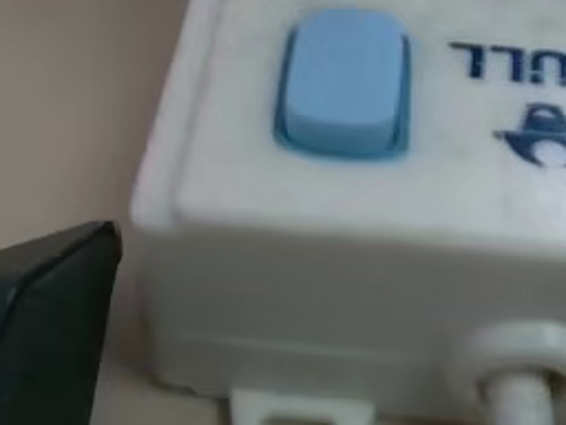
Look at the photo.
Comparing pixel (71, 49) and pixel (425, 7), the smaller distance from the camera belongs to pixel (425, 7).
The distance from the camera to the blue switch seen at (341, 83) comes out to 0.081m.
Pixel (425, 7) lies at a distance from the blue switch seen at (341, 83) of about 0.019m.
The actual distance between pixel (182, 215) and pixel (74, 317) is close to 0.020m.
From the camera's viewpoint, the closer of pixel (182, 215) and pixel (211, 417) is pixel (182, 215).
